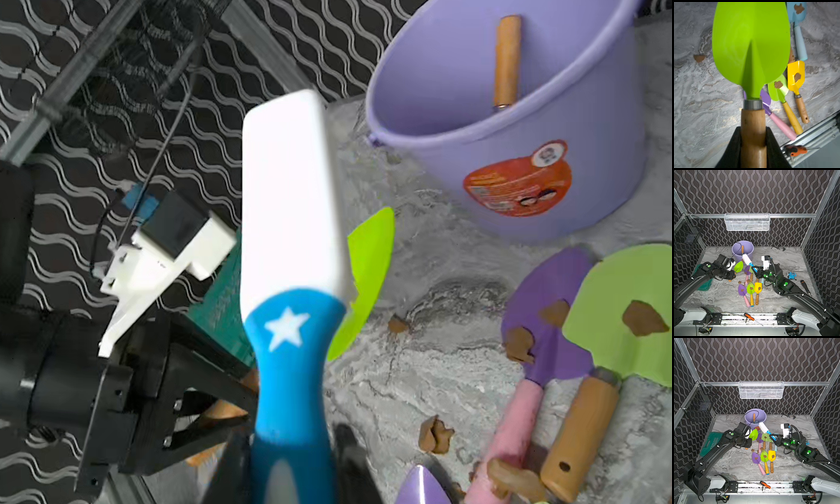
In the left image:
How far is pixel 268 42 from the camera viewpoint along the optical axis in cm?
76.6

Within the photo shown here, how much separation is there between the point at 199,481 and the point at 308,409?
21.11 inches

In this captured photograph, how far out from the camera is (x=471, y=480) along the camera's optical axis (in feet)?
1.15

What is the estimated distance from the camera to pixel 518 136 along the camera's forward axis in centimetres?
29.0

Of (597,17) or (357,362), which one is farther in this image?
(357,362)

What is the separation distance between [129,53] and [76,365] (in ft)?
1.89

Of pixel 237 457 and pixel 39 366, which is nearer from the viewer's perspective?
pixel 237 457

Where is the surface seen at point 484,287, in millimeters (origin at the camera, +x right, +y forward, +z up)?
(144, 424, -31)

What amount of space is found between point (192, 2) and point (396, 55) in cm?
46.1

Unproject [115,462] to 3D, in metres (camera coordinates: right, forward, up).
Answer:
(-0.109, 0.192, -0.095)

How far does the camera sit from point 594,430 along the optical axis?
302 millimetres

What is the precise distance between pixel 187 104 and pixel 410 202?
0.44 metres

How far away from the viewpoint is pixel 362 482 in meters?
0.08

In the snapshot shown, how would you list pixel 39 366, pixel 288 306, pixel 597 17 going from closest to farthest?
pixel 288 306 < pixel 39 366 < pixel 597 17

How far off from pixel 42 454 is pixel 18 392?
542 millimetres

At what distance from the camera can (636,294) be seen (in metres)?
0.34

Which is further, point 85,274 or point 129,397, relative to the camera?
point 85,274

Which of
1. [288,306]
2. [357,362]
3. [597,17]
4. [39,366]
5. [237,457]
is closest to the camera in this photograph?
[237,457]

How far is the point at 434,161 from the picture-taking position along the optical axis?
339 millimetres

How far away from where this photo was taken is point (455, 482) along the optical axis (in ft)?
1.17

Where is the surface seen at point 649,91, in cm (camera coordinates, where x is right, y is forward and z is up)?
(30.1, 42.0, 14.7)

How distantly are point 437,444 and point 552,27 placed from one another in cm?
36.7

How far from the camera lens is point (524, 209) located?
1.189ft
